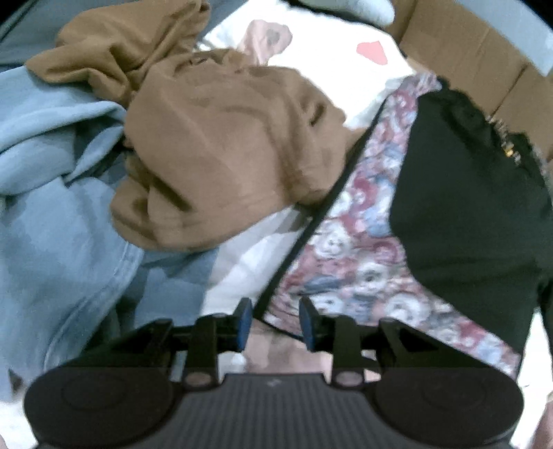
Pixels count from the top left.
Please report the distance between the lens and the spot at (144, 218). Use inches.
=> 5.7 inches
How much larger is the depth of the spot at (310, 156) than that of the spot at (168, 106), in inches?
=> 1.2 inches
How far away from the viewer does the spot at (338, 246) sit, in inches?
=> 8.1 inches
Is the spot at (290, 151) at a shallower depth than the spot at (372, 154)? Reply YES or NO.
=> YES
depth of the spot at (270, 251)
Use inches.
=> 7.9 inches
